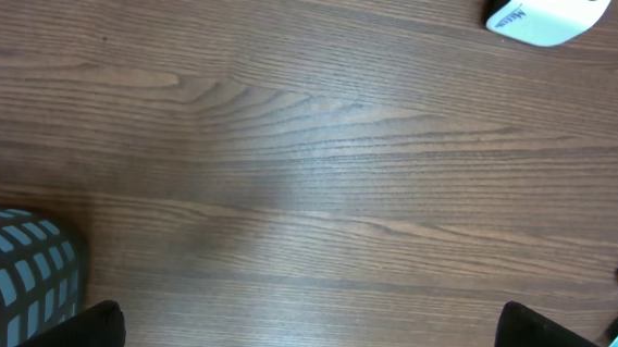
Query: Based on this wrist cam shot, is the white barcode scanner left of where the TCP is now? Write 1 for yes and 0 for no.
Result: 0
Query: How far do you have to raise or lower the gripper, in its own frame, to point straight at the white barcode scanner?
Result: 7.5 cm up
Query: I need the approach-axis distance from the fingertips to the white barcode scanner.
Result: 31.1 cm
